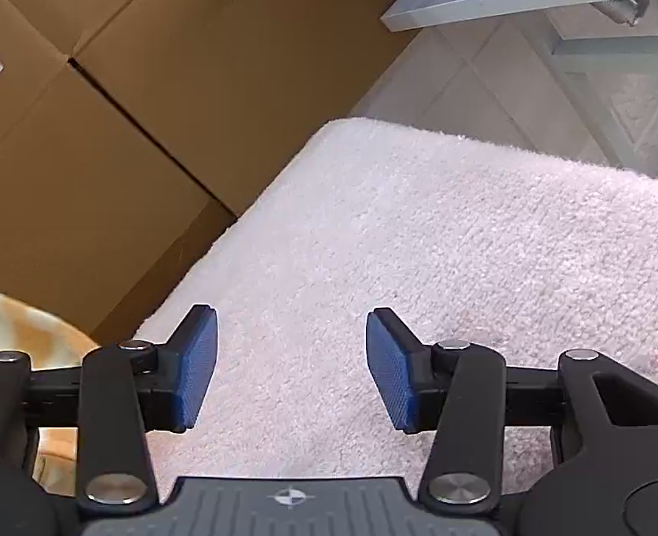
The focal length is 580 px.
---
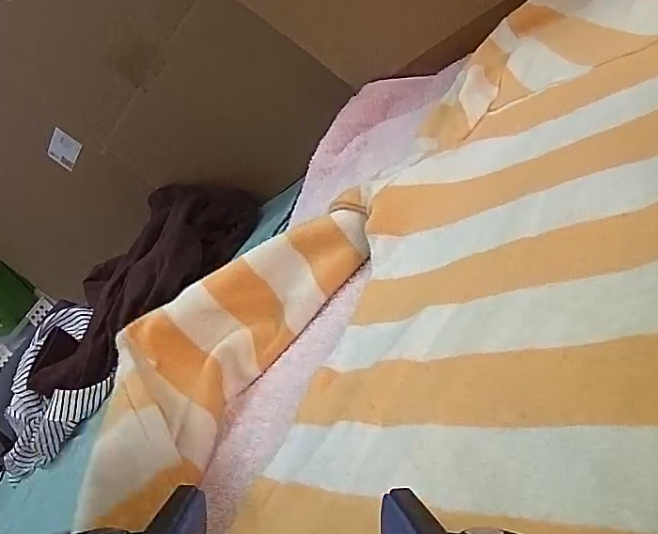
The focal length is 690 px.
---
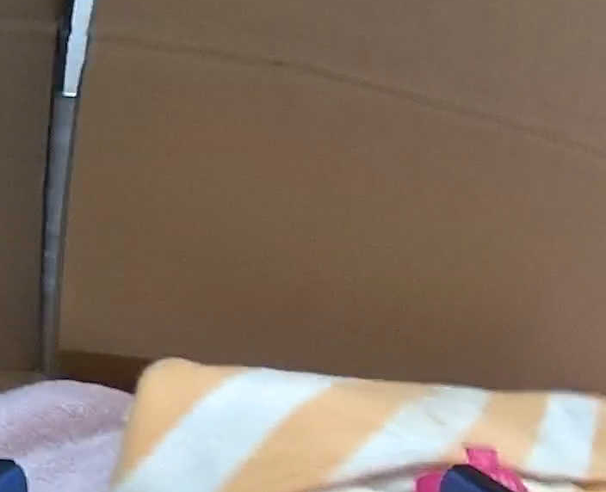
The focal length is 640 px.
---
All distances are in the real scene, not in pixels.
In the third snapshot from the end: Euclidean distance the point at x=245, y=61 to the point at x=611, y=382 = 14 inches
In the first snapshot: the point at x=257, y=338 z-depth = 10 inches
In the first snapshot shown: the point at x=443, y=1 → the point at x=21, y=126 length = 11 inches
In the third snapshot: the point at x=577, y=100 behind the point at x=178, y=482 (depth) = 5 inches
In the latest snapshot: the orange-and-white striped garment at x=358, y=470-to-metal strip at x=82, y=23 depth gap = 2 inches
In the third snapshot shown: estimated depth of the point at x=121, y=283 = 11 inches
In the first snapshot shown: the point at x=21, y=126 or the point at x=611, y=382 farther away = The point at x=21, y=126
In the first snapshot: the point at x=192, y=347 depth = 4 inches
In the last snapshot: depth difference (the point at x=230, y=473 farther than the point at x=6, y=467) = 2 inches
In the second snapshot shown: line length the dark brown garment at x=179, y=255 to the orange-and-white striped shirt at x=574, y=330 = 21 inches
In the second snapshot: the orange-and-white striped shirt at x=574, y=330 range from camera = 7 inches
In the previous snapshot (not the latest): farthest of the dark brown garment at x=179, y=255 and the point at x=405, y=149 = The dark brown garment at x=179, y=255
